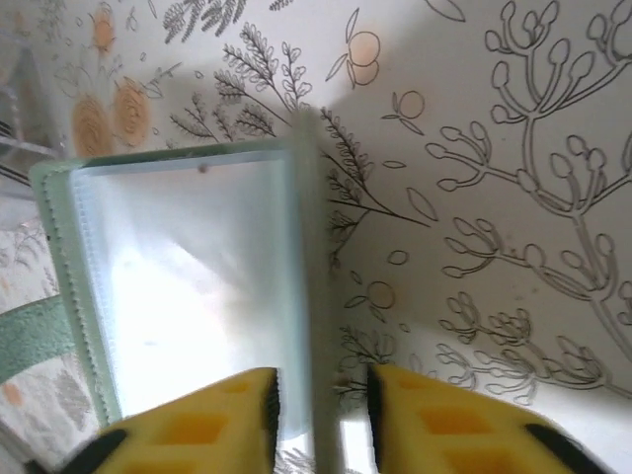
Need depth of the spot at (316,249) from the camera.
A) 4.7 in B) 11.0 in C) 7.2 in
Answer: A
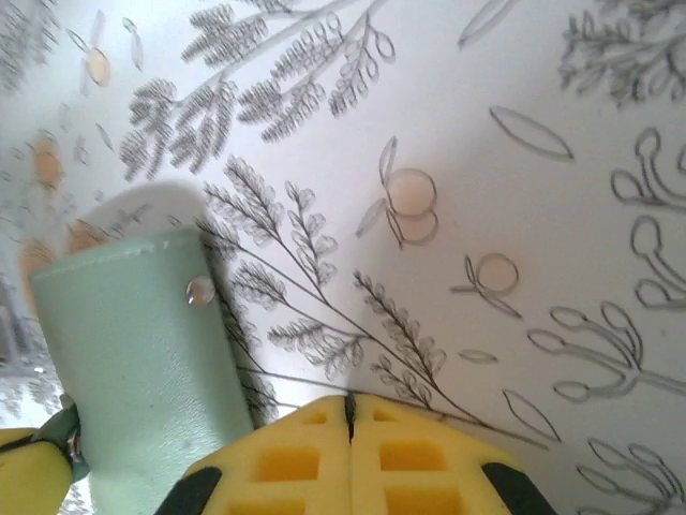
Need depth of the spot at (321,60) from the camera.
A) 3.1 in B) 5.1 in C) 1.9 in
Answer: A
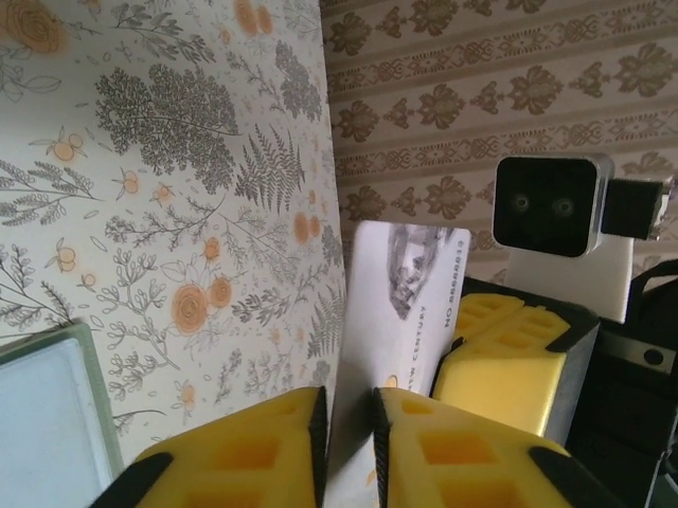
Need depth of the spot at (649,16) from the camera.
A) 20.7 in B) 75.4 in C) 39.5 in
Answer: A
